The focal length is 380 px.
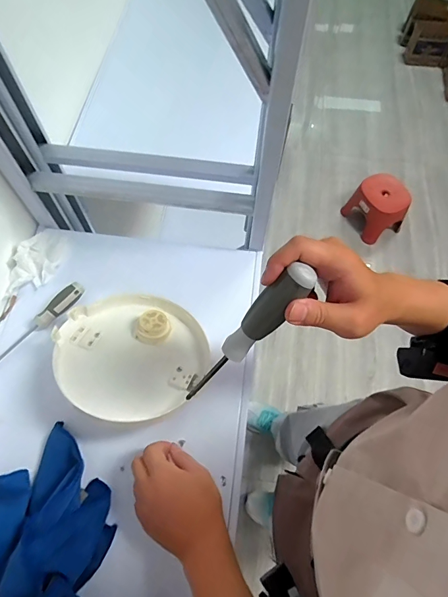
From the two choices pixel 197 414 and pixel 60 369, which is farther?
pixel 197 414

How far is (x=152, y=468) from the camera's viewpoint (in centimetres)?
44.3

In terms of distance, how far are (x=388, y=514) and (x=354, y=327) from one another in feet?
0.457

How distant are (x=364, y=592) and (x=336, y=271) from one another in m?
0.232

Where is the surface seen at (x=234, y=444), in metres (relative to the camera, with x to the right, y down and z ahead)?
(0.015, 0.208, 0.535)

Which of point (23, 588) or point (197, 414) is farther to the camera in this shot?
point (197, 414)

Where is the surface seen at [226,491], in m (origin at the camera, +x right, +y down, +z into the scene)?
(0.003, 0.253, 0.495)

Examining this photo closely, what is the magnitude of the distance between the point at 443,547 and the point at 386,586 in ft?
0.192

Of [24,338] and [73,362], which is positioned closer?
[73,362]

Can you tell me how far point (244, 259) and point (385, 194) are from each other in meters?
1.336

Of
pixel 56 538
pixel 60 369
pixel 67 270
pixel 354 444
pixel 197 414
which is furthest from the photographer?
pixel 67 270

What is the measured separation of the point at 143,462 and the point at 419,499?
0.305 m

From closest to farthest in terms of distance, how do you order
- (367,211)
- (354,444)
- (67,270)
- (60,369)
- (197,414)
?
(354,444) < (60,369) < (197,414) < (67,270) < (367,211)

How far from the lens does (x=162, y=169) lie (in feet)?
2.008

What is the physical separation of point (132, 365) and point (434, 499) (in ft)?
1.272

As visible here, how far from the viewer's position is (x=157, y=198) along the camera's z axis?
596 mm

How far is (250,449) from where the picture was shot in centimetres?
143.4

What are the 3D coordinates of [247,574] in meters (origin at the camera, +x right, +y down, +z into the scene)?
(0.075, 0.887, 1.208)

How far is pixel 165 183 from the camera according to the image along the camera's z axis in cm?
60.4

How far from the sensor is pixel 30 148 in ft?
1.900

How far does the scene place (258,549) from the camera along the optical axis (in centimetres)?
126.3

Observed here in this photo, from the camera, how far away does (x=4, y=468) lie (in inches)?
19.38

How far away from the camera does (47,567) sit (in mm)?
406
